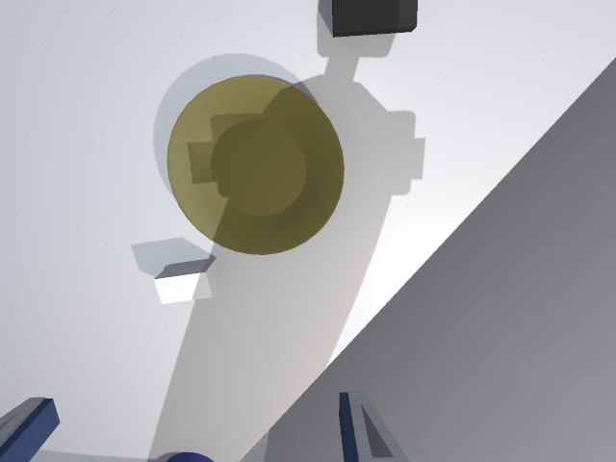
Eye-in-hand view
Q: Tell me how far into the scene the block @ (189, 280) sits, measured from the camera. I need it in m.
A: 0.385 metres.
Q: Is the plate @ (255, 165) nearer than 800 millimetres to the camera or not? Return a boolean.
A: True
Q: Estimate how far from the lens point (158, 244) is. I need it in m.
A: 0.418 metres.
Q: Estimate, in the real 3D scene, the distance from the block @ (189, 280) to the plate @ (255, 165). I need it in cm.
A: 14.5 centimetres.
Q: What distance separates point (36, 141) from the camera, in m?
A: 0.386 metres.
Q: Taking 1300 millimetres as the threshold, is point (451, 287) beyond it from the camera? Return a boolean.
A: False
